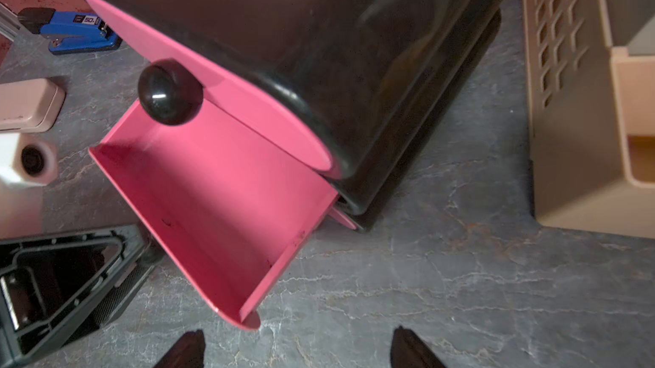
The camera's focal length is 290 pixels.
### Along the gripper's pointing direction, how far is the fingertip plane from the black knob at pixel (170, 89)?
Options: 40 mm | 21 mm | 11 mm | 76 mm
76 mm

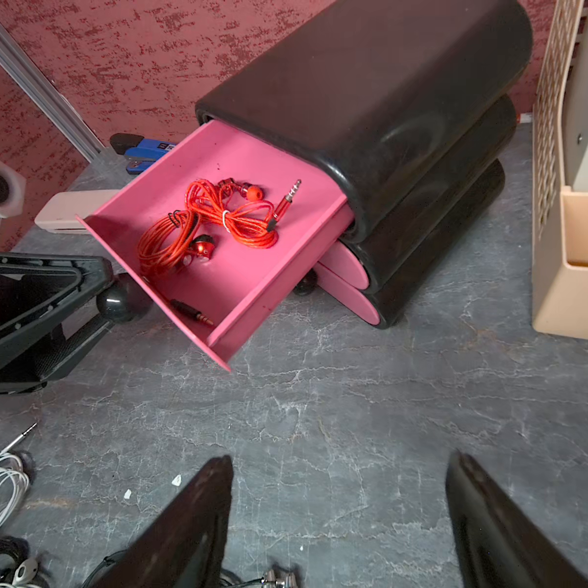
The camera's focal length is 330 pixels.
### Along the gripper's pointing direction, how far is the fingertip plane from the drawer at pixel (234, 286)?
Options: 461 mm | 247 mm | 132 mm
132 mm

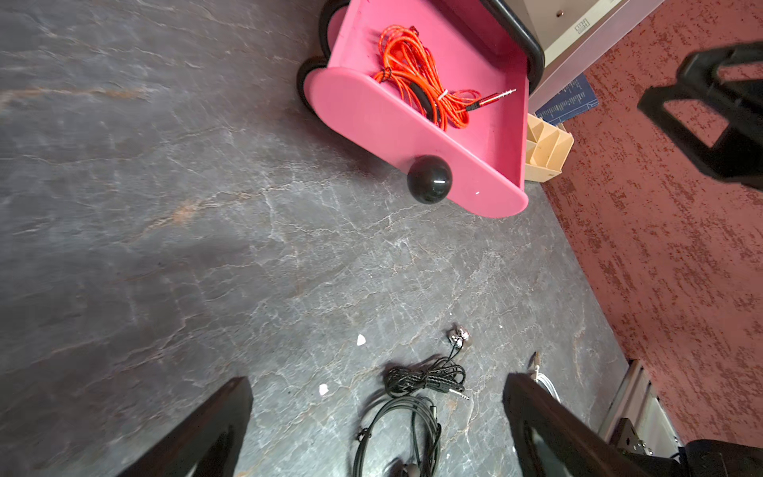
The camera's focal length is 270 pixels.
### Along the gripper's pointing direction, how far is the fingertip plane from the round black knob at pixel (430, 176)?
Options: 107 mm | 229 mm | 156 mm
107 mm

